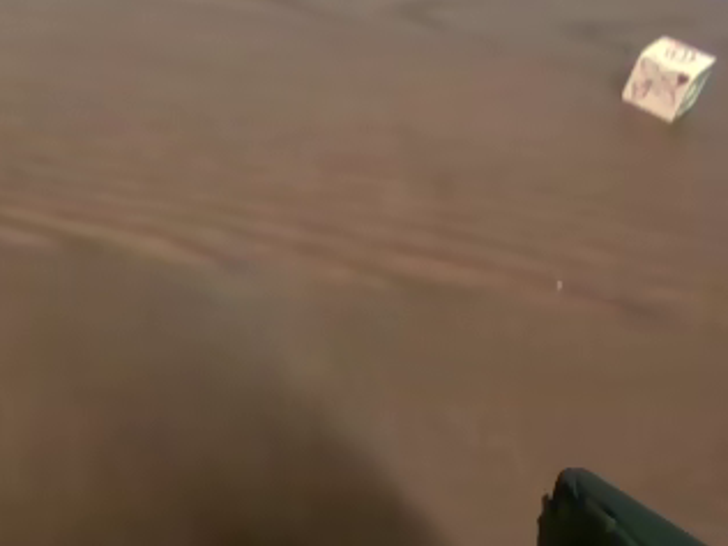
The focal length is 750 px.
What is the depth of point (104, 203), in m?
0.32
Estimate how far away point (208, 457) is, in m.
0.23
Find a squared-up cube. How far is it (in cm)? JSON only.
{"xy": [673, 67], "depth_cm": 38.1}
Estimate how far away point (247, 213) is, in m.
0.32
